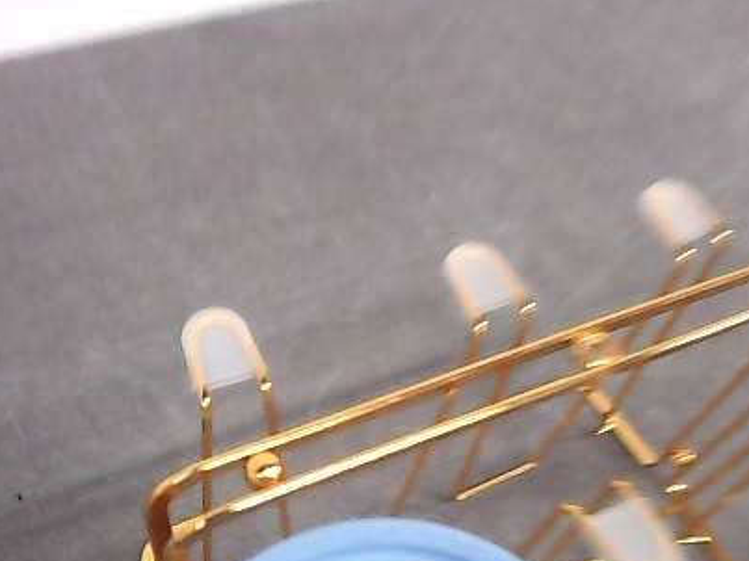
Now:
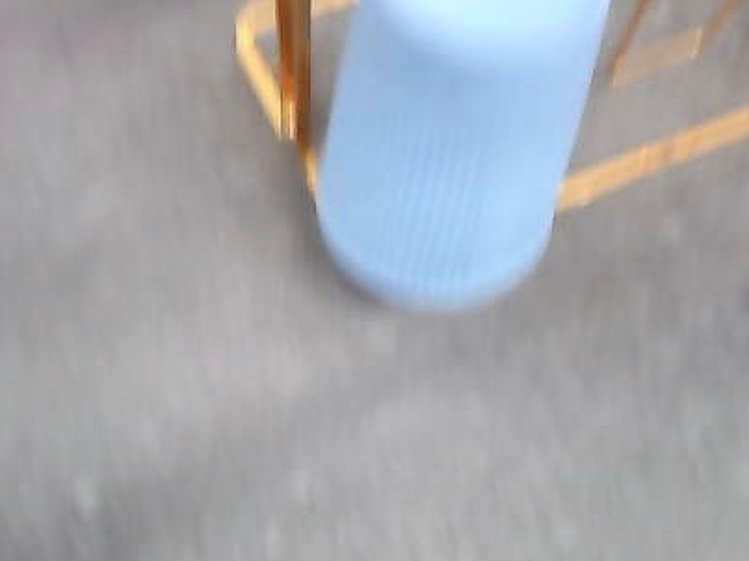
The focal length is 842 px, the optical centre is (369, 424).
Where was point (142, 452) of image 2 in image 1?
out of view
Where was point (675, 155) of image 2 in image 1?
out of view
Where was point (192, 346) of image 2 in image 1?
out of view
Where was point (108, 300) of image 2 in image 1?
out of view
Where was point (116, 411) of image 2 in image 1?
out of view
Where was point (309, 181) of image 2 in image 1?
out of view
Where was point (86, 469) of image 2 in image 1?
out of view
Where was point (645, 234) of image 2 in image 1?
out of view
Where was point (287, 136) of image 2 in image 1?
out of view
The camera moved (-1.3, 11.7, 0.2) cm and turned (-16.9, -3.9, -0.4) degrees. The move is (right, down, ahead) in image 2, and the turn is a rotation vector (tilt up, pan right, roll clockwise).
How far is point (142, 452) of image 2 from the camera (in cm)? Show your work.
Same point in image 1: out of view, so can't triangulate
Depth ≈ 31.4 cm
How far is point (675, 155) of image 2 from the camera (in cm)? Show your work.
Same point in image 1: out of view, so can't triangulate
Depth ≈ 36.0 cm
